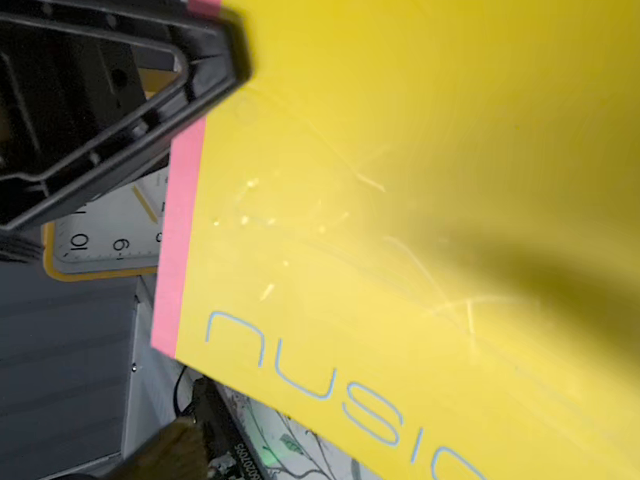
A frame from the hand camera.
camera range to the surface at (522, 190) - 10 cm.
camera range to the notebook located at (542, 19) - 9 cm.
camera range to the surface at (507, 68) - 10 cm.
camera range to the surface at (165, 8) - 13 cm.
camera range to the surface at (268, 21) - 12 cm.
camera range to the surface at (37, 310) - 63 cm.
